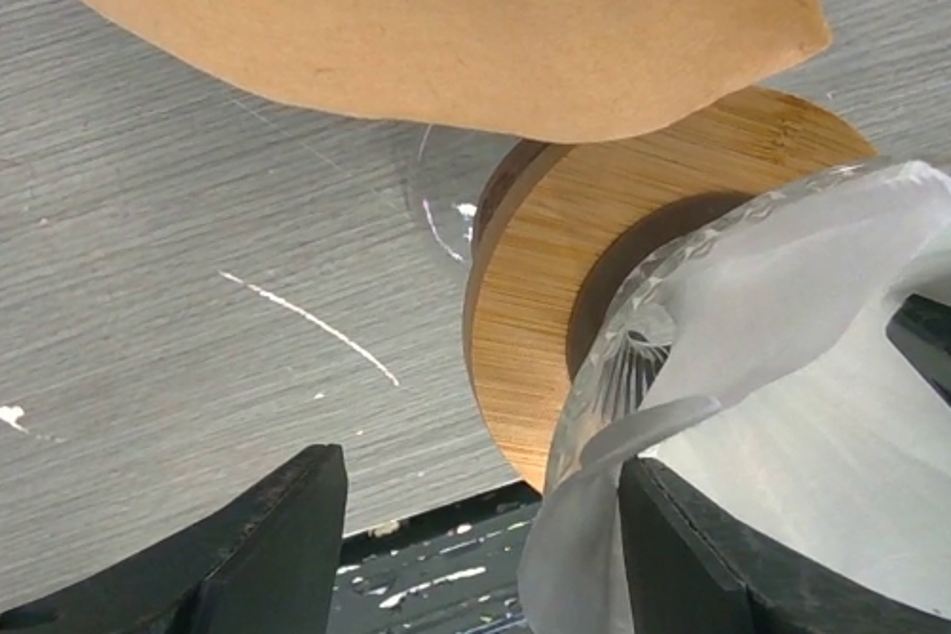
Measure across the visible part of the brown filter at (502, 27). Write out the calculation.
Actual size: about 6.7 cm
Endpoints: (124, 27), (824, 27)
Apparent size = 824 - 124 = 700 px
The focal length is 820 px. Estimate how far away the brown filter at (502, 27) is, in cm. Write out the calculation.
Distance = focal length * actual size / apparent size = 820 * 6.7 / 700 = 7.8 cm
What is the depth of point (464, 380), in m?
0.33
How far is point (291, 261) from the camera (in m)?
0.30
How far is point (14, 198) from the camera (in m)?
0.27
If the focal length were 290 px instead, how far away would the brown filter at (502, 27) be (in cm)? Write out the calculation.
Distance = focal length * actual size / apparent size = 290 * 6.7 / 700 = 2.8 cm
